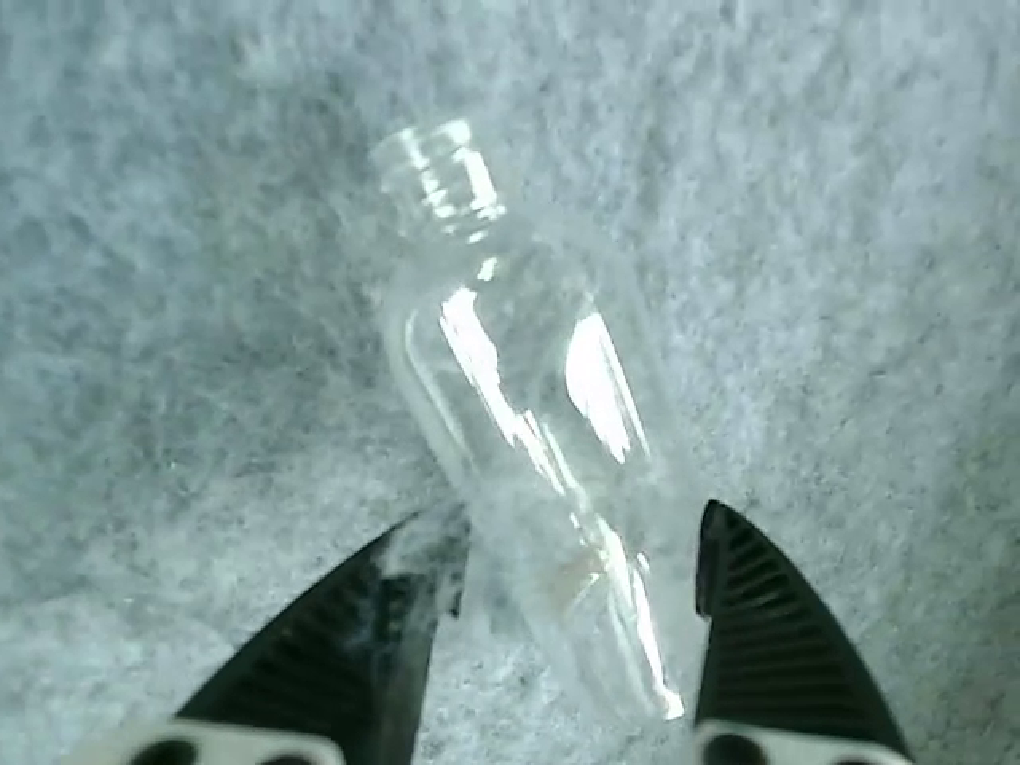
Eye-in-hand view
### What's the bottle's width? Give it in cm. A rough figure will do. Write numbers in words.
Five centimetres

